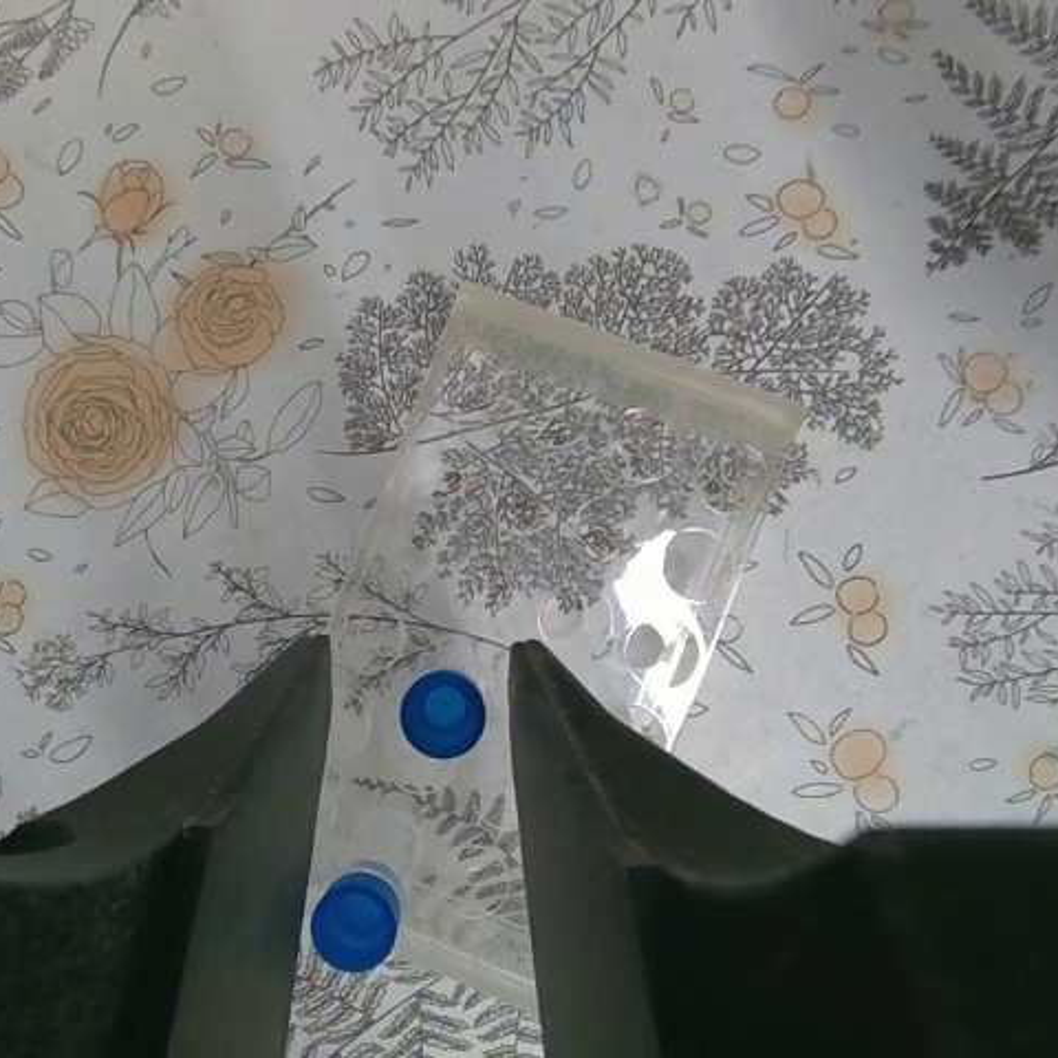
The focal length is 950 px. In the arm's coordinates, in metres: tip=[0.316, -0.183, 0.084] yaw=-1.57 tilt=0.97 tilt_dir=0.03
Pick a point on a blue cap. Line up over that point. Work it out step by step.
Blue cap: at (355, 913)
Where the gripper would land: (439, 647)
Gap right in the image ≈ -0.009 m
Gap up in the image ≈ -0.037 m
Image right, in the arm's axes = (cos(yaw), sin(yaw)) = (cos(-1.57), sin(-1.57)) = (0.001, -1.000)
Image up, in the arm's axes = (-sin(yaw), cos(yaw)) = (1.000, 0.001)
Move = gap right · image right + gap up · image up = -0.009 · (0.001, -1.000) + (-0.037) · (1.000, 0.001) = (-0.037, 0.009) m
Goal = tip + move = (0.316, -0.183) + (-0.037, 0.009) = (0.279, -0.174) m
Distance to move = √((-0.037)² + 0.009²) = 0.038 m
Lined up before moving (within 0.02 m)? 0.038 ≥ 0.02, so no
